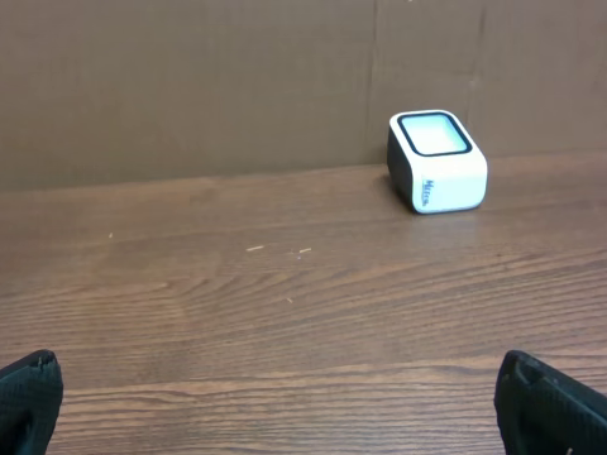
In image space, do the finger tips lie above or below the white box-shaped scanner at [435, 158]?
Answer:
below
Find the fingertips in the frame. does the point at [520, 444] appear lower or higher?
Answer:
lower
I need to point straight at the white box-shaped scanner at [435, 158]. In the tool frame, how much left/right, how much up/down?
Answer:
right 7.3 inches, down 2.4 inches
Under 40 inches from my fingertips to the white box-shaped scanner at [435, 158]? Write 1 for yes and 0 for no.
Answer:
1
